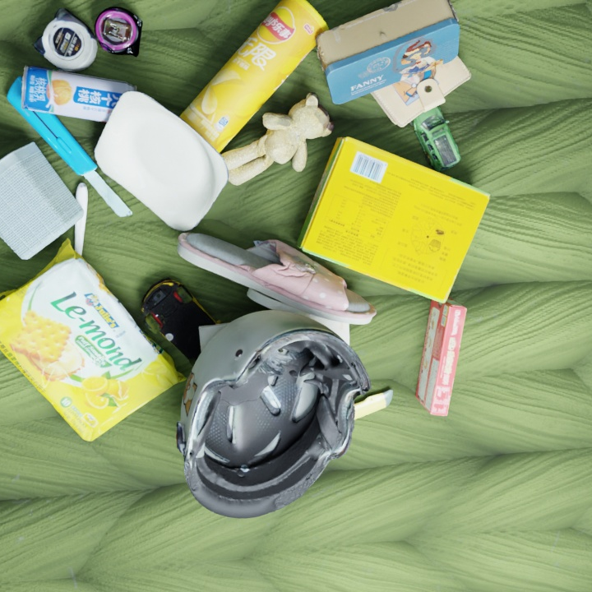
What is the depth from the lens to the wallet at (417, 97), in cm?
97.5
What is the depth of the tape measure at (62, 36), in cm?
93.9
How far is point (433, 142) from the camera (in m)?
0.98
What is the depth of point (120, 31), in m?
0.92
